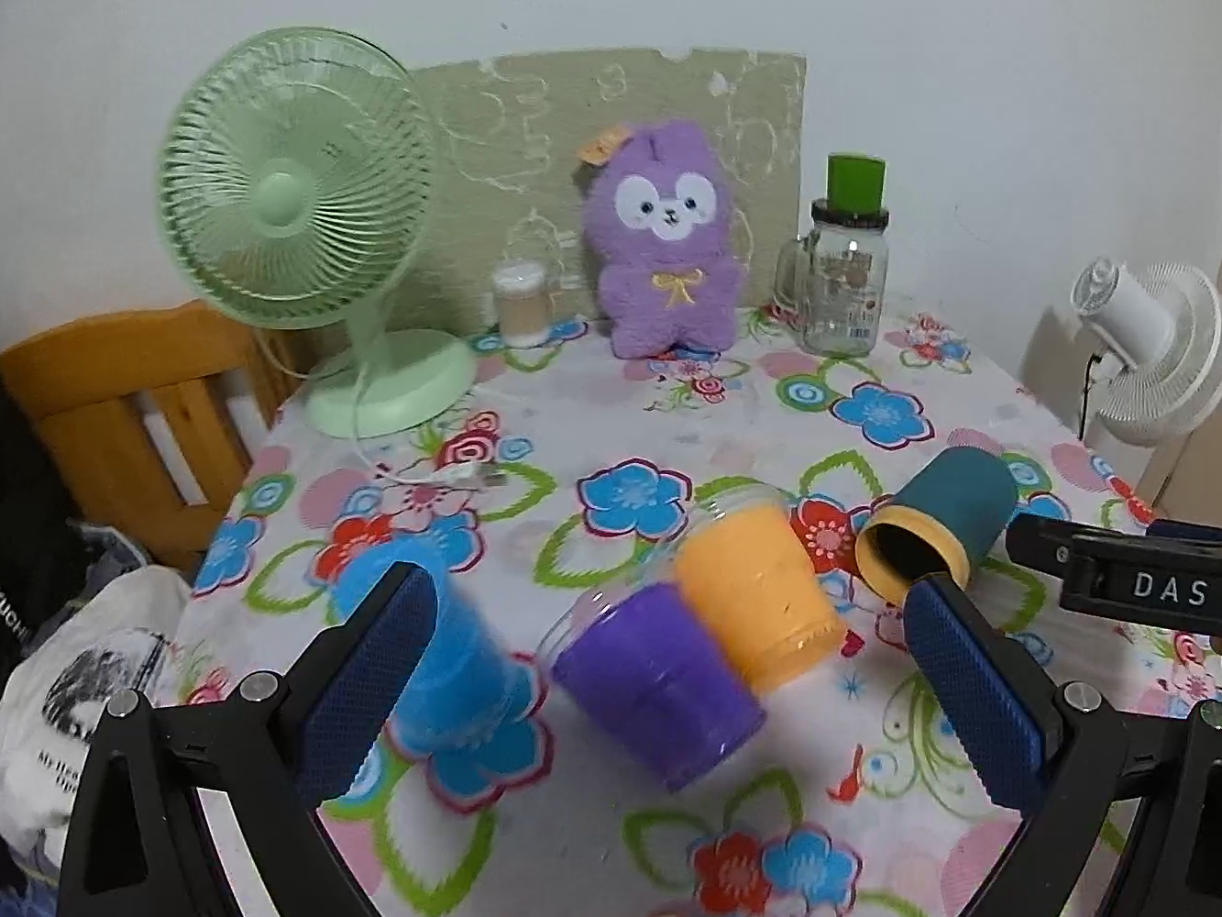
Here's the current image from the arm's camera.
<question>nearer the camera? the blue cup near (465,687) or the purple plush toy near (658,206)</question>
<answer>the blue cup</answer>
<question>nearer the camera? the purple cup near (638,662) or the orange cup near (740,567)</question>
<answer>the purple cup</answer>
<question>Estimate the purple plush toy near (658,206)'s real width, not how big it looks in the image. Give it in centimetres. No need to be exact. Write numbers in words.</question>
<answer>twelve centimetres</answer>
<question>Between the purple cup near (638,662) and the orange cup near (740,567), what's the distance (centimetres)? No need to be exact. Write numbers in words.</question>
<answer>seven centimetres</answer>
